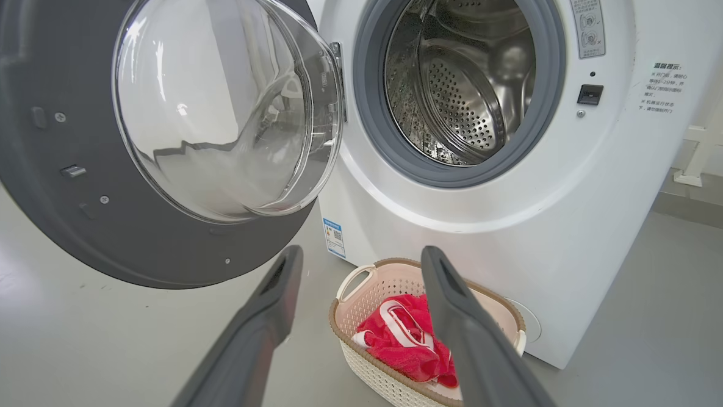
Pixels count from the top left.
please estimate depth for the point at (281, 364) 58.5 cm
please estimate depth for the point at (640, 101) 32.5 cm
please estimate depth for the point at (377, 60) 58.1 cm
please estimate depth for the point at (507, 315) 50.4 cm
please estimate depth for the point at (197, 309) 73.7 cm
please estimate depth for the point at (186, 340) 65.1 cm
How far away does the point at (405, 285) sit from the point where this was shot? 63.9 cm
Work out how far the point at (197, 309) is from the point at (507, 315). 71.9 cm
